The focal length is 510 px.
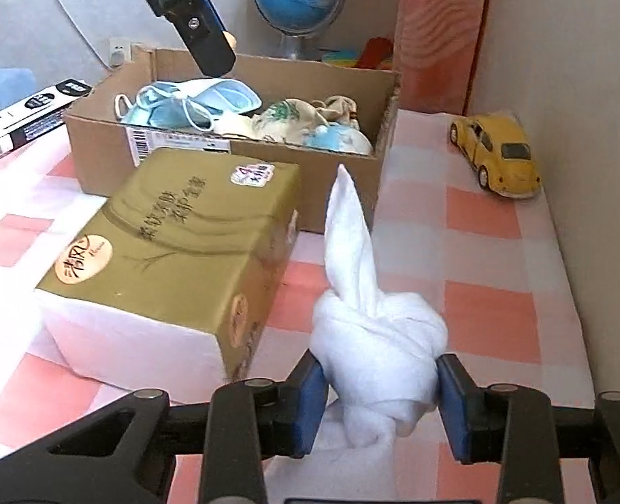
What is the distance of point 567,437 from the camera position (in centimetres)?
8.0

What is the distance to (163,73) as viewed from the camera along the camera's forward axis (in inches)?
16.74

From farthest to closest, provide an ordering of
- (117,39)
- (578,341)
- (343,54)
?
1. (117,39)
2. (343,54)
3. (578,341)

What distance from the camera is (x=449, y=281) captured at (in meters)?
0.296

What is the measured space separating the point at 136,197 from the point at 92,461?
205 millimetres

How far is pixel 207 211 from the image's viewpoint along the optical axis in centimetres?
24.6

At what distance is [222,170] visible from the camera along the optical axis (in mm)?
274

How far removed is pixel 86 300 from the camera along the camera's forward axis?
0.200m

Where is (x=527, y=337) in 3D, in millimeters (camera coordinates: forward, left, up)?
(261, -119, -48)

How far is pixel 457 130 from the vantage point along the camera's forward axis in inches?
16.77

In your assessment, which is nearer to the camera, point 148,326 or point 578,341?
point 148,326

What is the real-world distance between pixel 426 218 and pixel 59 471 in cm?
31.2

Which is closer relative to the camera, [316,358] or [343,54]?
[316,358]

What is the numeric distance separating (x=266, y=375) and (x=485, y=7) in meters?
0.782

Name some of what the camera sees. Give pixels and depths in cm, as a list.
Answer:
- gold tissue pack (176, 249): 22.3 cm
- white cloth (377, 345): 12.6 cm
- yellow toy car (499, 154): 36.6 cm
- checked table (482, 215): 35.2 cm

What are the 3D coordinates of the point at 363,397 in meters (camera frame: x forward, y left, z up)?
(0.119, -0.012, -0.035)

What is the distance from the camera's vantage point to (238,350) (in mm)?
219

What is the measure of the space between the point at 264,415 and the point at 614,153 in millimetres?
263
